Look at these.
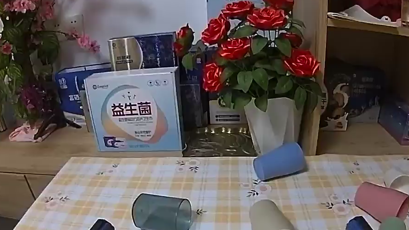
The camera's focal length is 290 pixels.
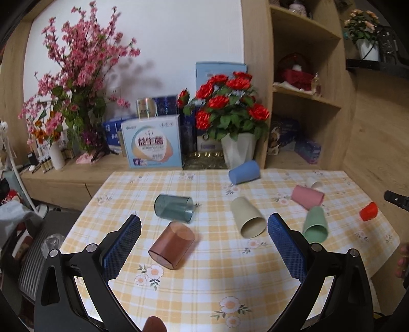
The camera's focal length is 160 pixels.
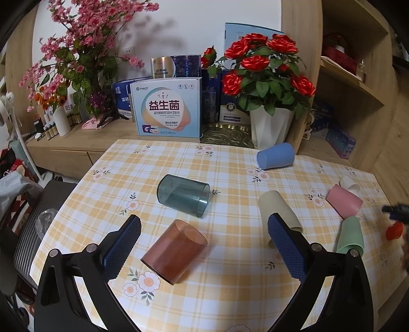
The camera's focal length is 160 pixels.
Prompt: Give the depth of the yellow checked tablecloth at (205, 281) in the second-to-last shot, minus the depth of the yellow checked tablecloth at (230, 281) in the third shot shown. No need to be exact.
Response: 52mm

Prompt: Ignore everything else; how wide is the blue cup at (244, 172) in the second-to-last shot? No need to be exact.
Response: around 69mm

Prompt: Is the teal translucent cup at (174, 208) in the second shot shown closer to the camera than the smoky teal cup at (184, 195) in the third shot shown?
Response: nope

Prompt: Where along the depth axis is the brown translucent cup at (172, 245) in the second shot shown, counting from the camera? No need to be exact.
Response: around 289mm

